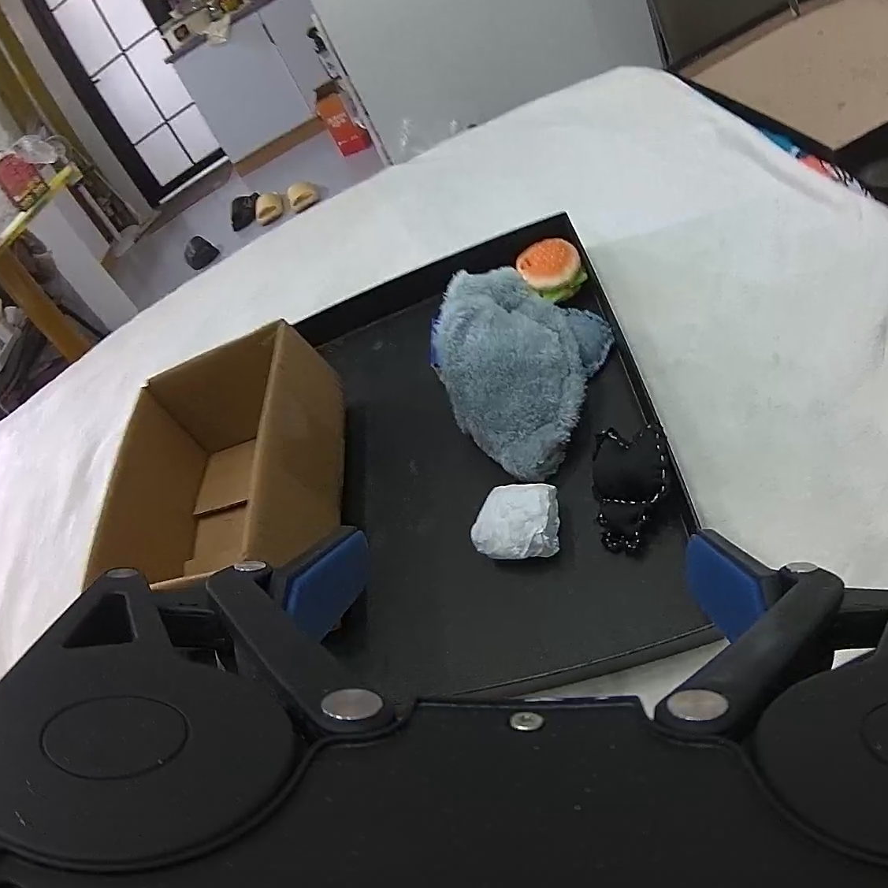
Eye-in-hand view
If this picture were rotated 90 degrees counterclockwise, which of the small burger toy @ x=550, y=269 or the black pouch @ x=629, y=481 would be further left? the small burger toy
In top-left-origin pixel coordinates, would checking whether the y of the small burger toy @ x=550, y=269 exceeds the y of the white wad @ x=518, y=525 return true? no
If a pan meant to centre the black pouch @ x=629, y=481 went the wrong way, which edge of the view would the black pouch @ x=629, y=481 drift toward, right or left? right
